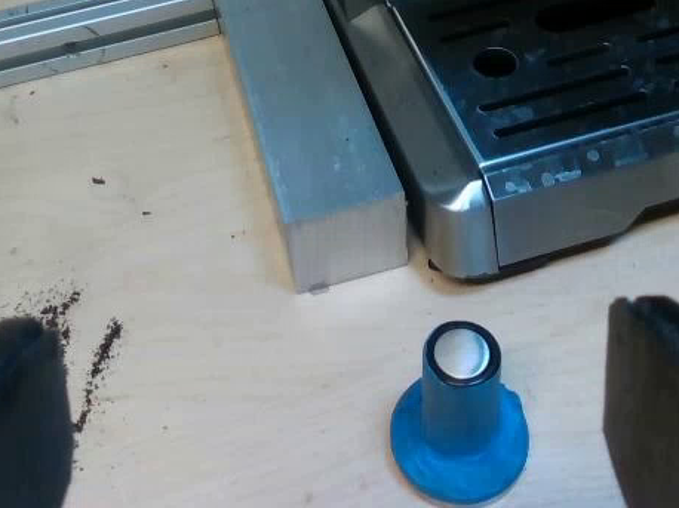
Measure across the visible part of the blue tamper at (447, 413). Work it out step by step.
True span ≈ 4.8 cm
Edges: (392, 413), (524, 413)
Span in the image = 524 − 392 = 132 px
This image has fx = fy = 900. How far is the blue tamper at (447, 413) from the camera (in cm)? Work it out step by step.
Distance = focal length × true span ÷ span in the image = 900 × 4.8 ÷ 132 = 32.7 cm
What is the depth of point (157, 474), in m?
0.34
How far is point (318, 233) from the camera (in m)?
0.36
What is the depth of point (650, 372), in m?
0.11
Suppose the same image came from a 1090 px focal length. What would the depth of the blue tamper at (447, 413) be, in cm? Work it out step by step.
Distance = focal length × true span ÷ span in the image = 1090 × 4.8 ÷ 132 = 39.6 cm
